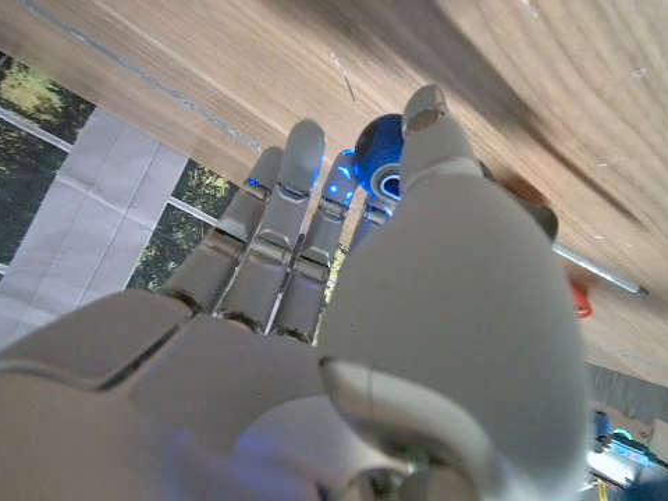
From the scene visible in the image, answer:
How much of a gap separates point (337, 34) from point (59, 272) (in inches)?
22.54

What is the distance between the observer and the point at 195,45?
240mm

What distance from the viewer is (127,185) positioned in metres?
0.539

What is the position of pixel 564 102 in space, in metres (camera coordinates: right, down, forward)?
(0.111, -0.066, 0.151)

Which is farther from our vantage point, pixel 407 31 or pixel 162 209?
pixel 162 209

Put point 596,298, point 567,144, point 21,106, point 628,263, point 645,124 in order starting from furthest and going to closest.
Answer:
1. point 21,106
2. point 596,298
3. point 628,263
4. point 567,144
5. point 645,124

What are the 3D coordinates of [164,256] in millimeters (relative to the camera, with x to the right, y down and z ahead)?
(-307, 11, 562)

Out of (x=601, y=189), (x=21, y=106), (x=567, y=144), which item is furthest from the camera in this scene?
(x=21, y=106)

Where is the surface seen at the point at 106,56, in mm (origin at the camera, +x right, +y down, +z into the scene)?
(-234, -184, 324)

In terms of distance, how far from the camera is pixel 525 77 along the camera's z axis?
5.83 inches

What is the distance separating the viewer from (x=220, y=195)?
1.983 feet

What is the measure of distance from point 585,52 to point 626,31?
0.013 m

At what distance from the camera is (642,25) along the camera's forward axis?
0.366 ft

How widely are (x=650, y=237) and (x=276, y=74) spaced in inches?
11.25

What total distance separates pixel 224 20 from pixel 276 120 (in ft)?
0.322

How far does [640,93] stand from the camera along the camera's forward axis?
0.133 metres

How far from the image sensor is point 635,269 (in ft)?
0.861

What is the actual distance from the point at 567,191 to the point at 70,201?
65.7 cm

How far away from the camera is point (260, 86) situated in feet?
0.830

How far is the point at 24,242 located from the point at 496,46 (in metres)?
0.658

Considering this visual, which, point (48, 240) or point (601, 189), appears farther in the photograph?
point (48, 240)

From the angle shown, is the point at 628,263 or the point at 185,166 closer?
the point at 628,263

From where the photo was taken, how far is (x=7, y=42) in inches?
16.54
